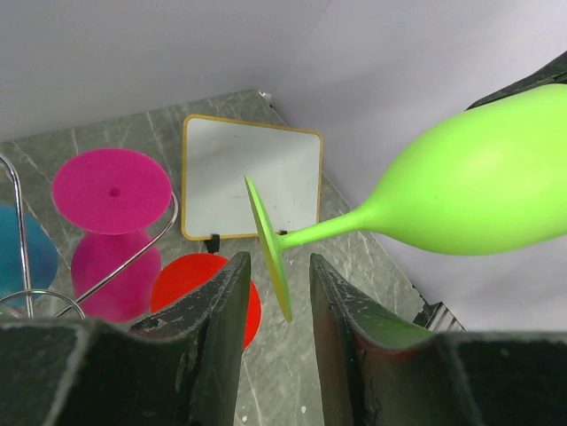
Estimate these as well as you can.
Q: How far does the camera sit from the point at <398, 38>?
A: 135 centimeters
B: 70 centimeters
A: B
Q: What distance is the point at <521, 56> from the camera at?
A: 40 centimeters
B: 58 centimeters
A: B
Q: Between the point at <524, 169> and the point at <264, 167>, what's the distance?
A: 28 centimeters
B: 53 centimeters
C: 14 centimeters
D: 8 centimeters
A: B
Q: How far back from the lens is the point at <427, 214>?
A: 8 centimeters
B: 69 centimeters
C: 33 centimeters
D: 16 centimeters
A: D
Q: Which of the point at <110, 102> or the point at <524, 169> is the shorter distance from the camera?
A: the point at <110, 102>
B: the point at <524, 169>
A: B
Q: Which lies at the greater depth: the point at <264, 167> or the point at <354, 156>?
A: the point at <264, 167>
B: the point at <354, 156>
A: B
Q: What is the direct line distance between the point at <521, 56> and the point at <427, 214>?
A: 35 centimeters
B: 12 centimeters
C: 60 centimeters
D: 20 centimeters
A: C
